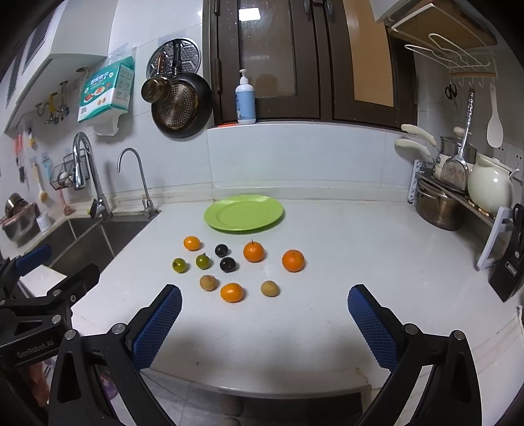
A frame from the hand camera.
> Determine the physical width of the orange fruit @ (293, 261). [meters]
Around 0.040 m across.
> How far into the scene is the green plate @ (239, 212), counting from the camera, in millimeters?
About 582 mm from the camera.
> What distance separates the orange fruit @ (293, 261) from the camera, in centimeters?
34.9 cm from the camera.
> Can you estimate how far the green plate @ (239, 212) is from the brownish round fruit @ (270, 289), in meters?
The distance is about 0.321 m.
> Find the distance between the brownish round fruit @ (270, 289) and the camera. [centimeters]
It's about 30.4 cm away.
